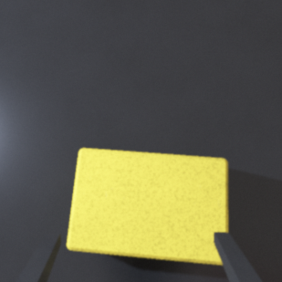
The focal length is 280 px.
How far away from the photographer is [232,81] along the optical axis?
0.767 ft

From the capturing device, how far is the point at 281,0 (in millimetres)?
248

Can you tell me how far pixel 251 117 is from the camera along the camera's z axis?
22.7 cm

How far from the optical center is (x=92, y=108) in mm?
231

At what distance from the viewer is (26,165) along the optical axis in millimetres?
222

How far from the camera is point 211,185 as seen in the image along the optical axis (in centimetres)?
18.5
